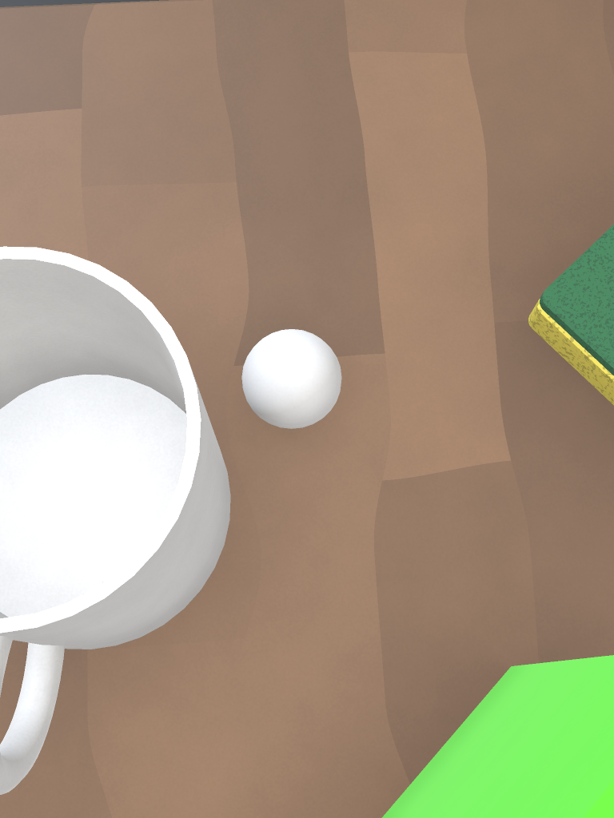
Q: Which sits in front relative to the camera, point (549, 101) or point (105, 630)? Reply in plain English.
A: point (105, 630)
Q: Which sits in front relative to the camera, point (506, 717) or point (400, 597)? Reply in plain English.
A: point (506, 717)
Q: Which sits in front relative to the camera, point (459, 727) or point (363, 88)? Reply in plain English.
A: point (459, 727)
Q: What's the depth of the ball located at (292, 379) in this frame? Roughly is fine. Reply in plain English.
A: 314 mm.
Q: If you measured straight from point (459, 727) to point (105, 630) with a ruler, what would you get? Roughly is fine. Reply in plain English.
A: 110 mm
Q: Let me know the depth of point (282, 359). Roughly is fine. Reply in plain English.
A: Its depth is about 315 mm.
